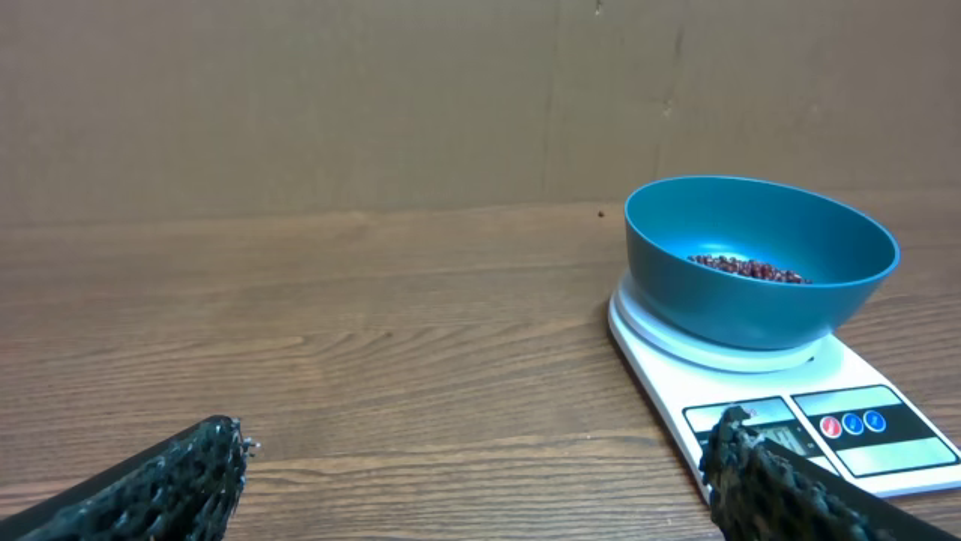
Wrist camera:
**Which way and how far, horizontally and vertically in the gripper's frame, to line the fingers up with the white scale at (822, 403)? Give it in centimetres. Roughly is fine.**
right: 21; down: 14

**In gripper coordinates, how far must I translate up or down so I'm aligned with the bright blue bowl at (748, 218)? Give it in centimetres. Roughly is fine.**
down: 7

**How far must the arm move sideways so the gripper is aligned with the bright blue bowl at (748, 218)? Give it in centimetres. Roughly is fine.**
right: 22

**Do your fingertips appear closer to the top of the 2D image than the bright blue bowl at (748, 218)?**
no

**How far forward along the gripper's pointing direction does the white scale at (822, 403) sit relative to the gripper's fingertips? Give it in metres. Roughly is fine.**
0.17

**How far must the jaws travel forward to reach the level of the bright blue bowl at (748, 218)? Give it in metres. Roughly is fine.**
0.32

